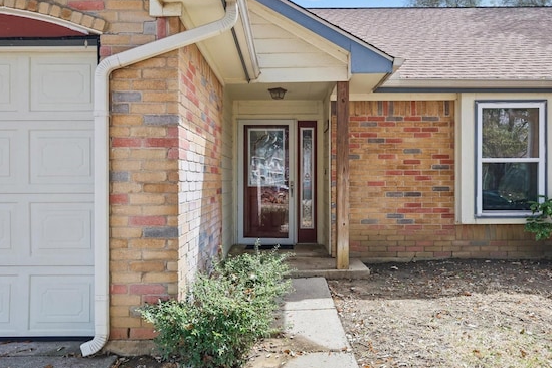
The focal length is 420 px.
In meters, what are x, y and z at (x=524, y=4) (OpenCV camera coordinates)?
(8.63, -6.24, 14.49)

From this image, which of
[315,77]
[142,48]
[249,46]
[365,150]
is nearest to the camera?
[142,48]

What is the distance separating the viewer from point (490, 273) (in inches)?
210

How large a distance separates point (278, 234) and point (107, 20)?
15.4ft

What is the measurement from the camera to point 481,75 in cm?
566

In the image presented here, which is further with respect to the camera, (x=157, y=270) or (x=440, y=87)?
(x=440, y=87)

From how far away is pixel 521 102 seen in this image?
579 cm

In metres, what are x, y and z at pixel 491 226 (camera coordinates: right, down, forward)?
(3.10, 0.61, 6.05)

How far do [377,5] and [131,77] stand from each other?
786 centimetres

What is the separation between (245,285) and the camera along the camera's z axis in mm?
3357

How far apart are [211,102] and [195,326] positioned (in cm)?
258

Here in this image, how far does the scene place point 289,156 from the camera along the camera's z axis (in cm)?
697

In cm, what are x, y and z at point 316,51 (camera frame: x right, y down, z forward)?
(46, -153, 485)

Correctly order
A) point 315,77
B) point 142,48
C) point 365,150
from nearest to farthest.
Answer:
point 142,48 < point 315,77 < point 365,150

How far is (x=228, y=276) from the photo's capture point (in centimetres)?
376

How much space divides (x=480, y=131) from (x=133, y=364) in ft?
16.9

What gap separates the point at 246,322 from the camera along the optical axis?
273 centimetres

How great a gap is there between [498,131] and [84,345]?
18.5 ft

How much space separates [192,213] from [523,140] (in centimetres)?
485

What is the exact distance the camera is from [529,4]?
1445 cm

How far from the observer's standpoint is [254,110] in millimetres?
6852

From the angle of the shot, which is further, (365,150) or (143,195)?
(365,150)

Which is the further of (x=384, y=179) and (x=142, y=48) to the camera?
(x=384, y=179)
